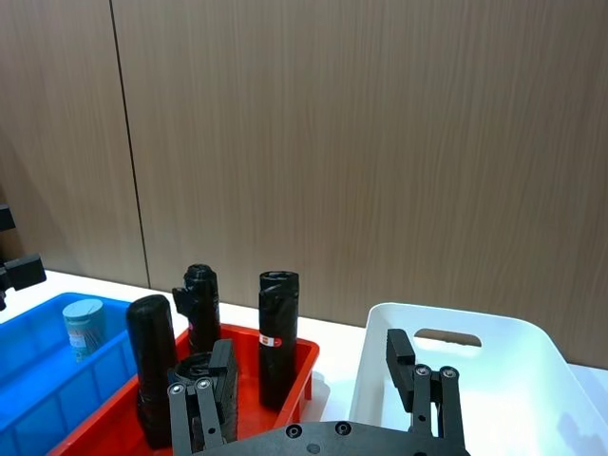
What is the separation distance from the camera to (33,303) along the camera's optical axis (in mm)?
688

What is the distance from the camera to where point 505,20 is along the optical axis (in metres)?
0.44

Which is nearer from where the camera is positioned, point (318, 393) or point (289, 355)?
point (289, 355)

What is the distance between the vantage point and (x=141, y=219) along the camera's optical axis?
0.70 meters

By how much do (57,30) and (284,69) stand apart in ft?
1.35

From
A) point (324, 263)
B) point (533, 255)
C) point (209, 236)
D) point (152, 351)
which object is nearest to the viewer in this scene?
point (152, 351)

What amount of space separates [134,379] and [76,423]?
3.80 inches

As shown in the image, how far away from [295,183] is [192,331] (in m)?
0.27

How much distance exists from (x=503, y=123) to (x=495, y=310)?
10.58 inches

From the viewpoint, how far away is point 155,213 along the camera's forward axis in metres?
0.69

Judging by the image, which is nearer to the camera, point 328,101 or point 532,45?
point 532,45

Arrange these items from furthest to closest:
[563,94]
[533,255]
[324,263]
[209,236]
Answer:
[209,236]
[324,263]
[533,255]
[563,94]

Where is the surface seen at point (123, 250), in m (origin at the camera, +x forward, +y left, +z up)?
(0.738, 0.355, -0.043)

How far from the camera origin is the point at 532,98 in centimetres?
45.3

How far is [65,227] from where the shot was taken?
766 mm

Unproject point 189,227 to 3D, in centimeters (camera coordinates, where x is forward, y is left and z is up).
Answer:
(67.4, 20.3, 0.2)

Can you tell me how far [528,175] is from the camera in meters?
0.48

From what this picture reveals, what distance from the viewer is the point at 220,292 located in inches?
27.45

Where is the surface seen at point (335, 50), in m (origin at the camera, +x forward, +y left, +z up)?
(0.509, -0.046, 0.244)

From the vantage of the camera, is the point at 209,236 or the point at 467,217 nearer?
the point at 467,217

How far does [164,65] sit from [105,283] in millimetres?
450

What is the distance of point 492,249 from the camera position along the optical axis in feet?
1.73

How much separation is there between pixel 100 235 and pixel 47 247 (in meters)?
0.16
